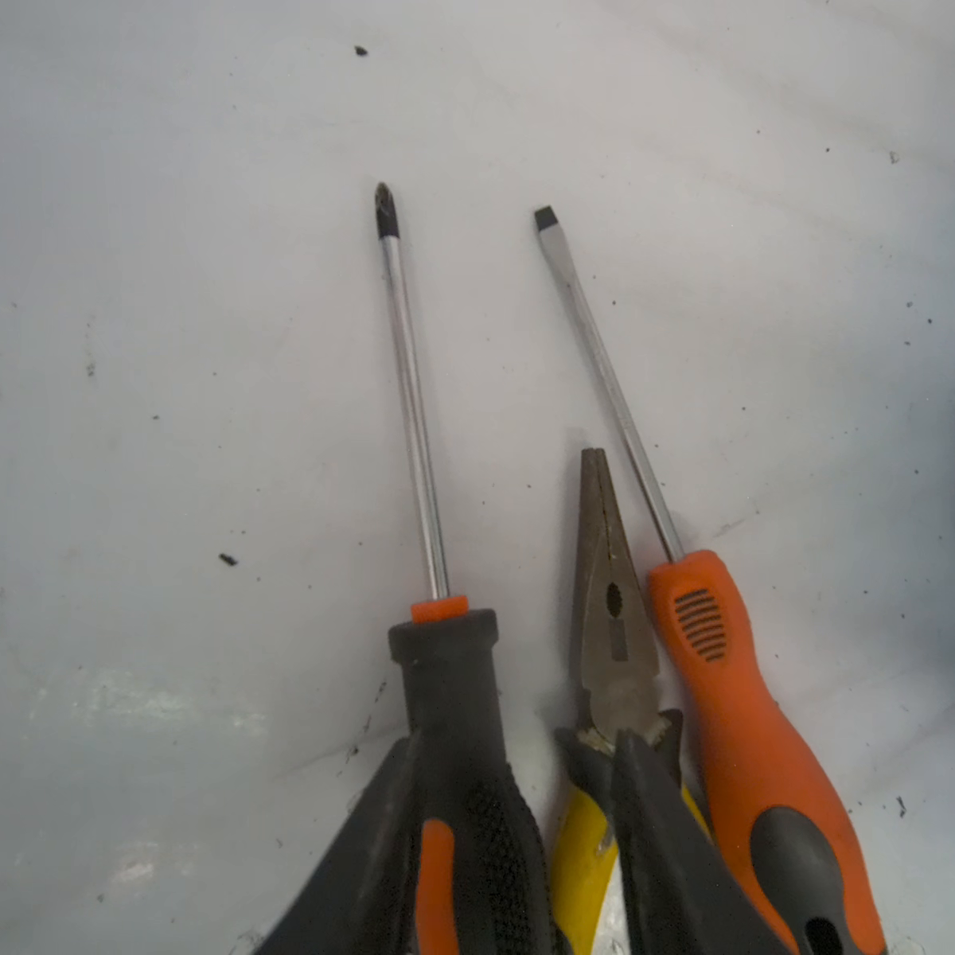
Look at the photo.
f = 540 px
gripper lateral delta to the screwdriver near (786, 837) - right: 6.1 centimetres
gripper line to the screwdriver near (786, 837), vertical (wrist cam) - down: 3.9 centimetres
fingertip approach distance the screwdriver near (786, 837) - 1.2 centimetres
